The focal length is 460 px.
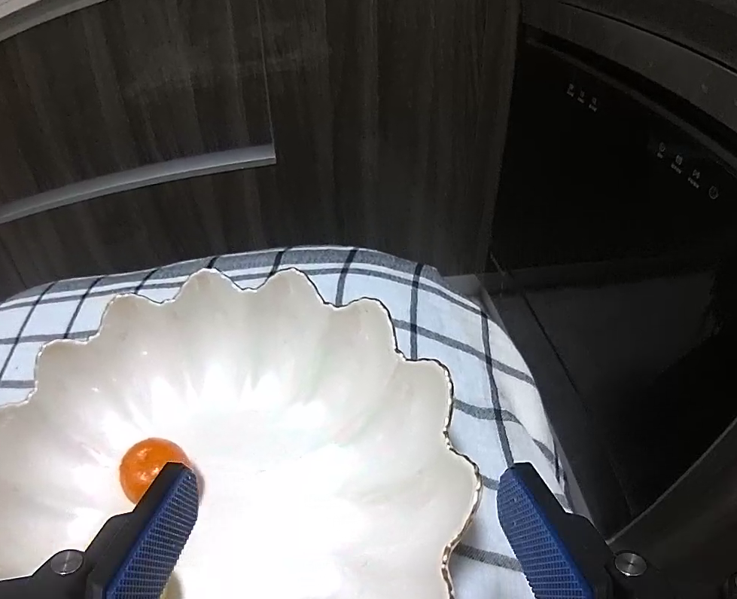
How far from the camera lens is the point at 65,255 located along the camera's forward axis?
31.05 inches

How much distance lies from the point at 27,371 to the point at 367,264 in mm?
321

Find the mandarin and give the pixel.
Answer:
(150, 466)

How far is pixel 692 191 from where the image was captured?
0.362 metres

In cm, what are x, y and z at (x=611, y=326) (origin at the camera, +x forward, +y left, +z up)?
(54.9, -31.9, -3.0)

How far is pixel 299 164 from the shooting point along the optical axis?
30.94 inches

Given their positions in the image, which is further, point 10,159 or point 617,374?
point 10,159

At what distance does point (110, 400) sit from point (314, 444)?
14.5 cm

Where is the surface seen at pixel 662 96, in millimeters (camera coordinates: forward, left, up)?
(371, -300, 213)

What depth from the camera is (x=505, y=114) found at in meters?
0.746

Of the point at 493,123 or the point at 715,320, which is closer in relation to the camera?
the point at 715,320

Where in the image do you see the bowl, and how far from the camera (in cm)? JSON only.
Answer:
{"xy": [312, 332], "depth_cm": 29.2}

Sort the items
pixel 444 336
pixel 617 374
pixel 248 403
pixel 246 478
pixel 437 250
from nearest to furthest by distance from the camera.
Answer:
pixel 246 478 < pixel 248 403 < pixel 444 336 < pixel 617 374 < pixel 437 250

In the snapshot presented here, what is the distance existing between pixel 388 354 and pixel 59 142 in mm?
737

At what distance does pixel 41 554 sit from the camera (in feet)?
0.628

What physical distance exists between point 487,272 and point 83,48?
2.899 feet

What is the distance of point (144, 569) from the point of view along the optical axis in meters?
0.072

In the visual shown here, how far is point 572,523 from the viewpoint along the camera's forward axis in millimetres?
80

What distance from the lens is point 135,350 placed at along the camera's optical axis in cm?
28.9
